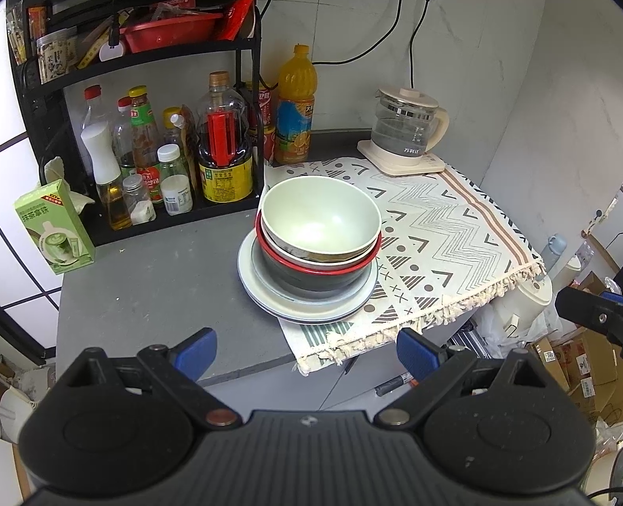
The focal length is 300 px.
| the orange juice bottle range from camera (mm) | 559 |
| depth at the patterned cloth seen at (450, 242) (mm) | 554 |
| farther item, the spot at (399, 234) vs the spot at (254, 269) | spot at (399, 234) |
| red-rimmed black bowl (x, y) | (311, 274) |
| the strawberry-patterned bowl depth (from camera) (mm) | No strawberry-patterned bowl in view |
